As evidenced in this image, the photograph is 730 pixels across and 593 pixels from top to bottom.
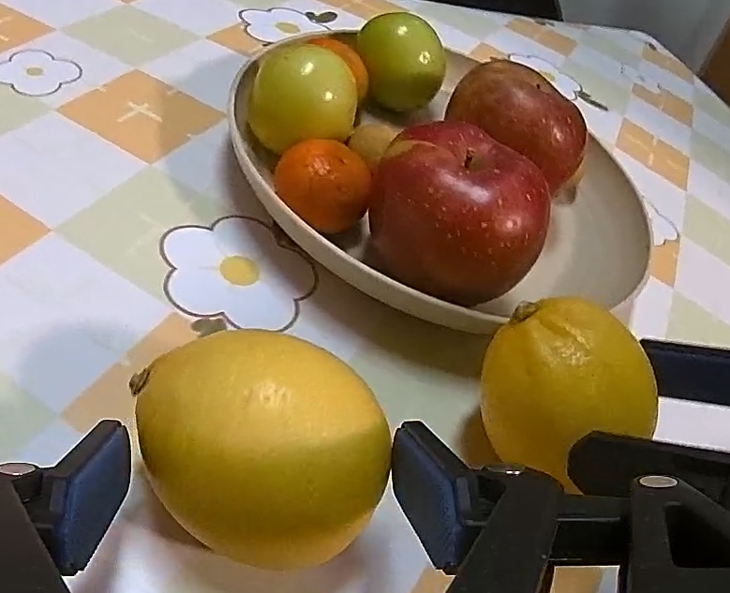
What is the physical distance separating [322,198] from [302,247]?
2.0 centimetres

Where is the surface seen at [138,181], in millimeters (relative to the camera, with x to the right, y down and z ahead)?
(-87, -45, 259)

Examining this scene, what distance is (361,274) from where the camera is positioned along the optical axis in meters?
0.229

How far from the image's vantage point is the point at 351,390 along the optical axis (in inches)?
6.10

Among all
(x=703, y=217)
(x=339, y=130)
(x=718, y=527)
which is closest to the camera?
(x=718, y=527)

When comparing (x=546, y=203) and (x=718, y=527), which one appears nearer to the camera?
(x=718, y=527)

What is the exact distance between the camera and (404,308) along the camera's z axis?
234 millimetres

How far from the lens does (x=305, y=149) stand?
0.831 feet

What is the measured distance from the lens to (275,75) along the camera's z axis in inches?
10.30

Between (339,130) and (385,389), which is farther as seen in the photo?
(339,130)

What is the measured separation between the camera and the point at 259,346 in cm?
15.4

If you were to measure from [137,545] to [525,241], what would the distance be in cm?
14.9

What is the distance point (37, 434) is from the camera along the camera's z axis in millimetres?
179

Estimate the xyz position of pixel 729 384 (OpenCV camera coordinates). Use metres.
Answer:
(0.120, 0.029, 0.205)

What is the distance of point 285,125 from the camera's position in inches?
10.40

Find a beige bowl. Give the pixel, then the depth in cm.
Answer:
(613, 239), 31.4 cm

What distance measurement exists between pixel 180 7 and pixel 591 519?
36.4cm
